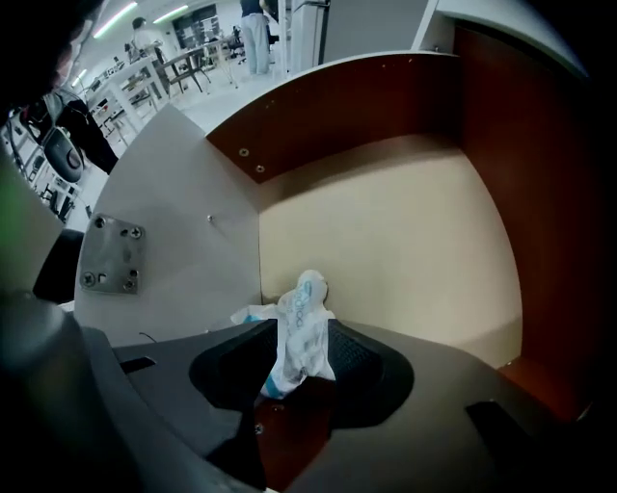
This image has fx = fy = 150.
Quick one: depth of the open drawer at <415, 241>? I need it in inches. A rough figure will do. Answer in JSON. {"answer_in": 4}
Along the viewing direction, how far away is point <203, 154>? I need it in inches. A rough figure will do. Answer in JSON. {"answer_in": 5}
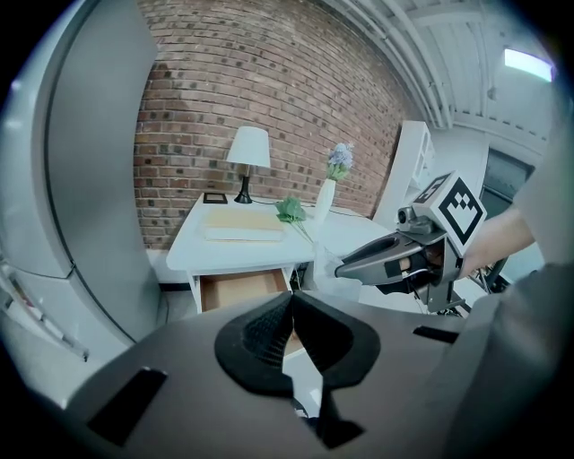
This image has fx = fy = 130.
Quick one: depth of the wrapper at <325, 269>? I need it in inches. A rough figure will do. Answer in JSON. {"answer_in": 6}
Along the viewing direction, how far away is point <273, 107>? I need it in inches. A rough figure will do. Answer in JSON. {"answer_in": 25}
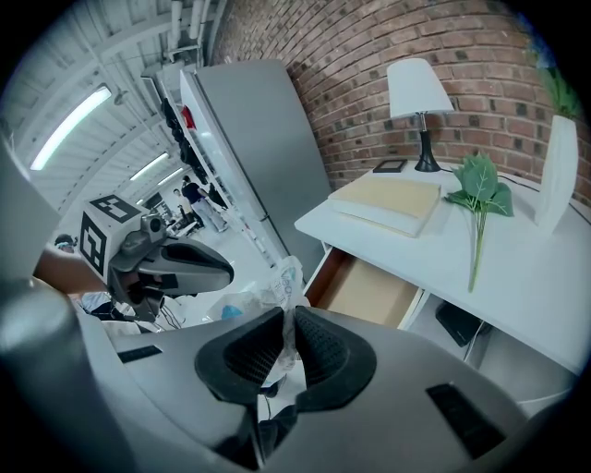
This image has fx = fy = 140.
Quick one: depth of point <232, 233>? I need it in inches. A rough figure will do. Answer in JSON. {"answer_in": 105}
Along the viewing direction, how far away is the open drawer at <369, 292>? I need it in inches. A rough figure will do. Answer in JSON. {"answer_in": 16}
